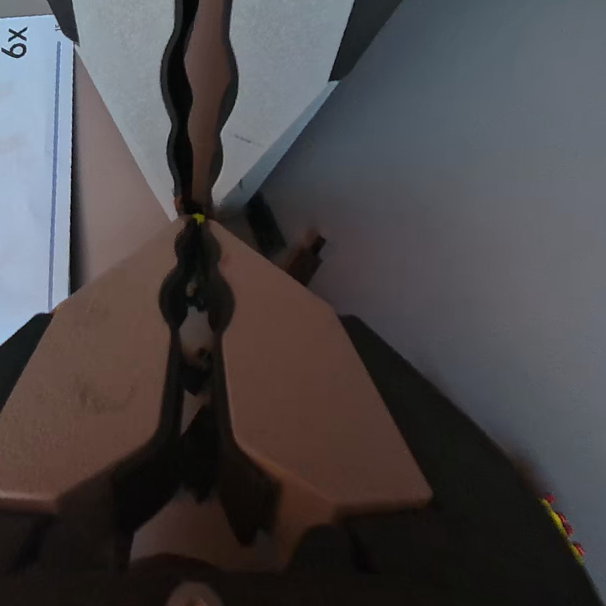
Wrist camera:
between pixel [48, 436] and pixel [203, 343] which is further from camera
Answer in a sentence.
Checking pixel [48, 436] against pixel [203, 343], the farther from the camera turns out to be pixel [203, 343].
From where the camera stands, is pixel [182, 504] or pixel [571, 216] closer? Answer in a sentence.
Between pixel [571, 216] and pixel [182, 504], the nearer to the camera turns out to be pixel [182, 504].
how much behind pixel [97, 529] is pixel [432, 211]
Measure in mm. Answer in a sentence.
Pixel [432, 211] is farther from the camera than pixel [97, 529] by 112 mm.
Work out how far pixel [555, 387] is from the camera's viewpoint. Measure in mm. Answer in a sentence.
Pixel [555, 387] has a depth from the camera of 175 mm.
